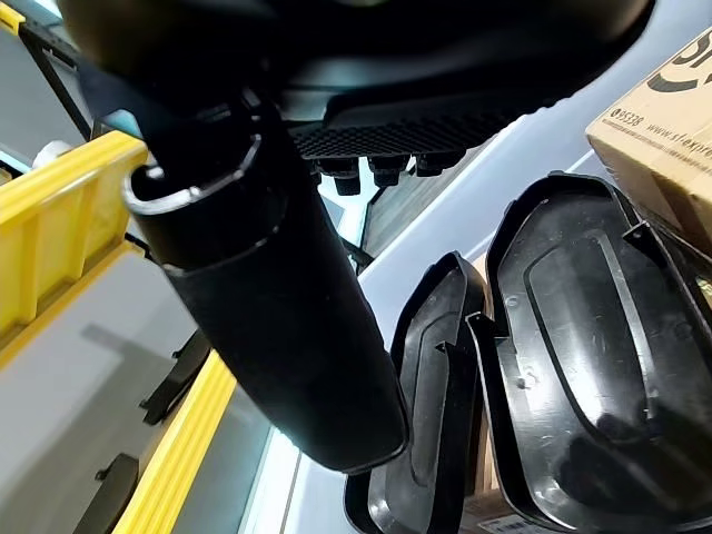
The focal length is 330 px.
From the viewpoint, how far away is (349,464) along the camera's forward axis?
9.3 centimetres

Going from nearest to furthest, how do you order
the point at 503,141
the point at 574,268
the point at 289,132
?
the point at 289,132 → the point at 574,268 → the point at 503,141

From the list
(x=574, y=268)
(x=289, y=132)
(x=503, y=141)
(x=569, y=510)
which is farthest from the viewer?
(x=503, y=141)

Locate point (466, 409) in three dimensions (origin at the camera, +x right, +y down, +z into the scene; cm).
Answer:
(9.3, 10.9, 27.7)

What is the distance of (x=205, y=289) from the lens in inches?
2.46

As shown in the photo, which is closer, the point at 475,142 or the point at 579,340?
the point at 475,142

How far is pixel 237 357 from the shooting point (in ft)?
0.232

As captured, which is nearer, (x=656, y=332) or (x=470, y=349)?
(x=656, y=332)

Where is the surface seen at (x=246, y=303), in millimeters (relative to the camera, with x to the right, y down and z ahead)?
(-21, 5, 64)

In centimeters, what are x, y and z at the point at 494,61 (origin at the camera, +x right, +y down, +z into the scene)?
(2.2, -3.4, 5.3)

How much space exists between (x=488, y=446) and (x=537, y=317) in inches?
4.35

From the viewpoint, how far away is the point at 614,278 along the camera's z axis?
0.794 feet

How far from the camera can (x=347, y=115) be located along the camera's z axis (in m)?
0.064

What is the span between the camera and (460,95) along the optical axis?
0.195 ft

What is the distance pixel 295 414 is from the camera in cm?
8.0

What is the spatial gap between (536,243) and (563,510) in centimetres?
22.0

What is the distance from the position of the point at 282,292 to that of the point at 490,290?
312mm

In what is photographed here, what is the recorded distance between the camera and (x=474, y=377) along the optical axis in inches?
11.32

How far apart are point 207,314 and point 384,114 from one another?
2.03 inches

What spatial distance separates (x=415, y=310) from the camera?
16.83 inches

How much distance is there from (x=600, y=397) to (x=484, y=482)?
0.101 meters

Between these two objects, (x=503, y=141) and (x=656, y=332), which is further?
(x=503, y=141)
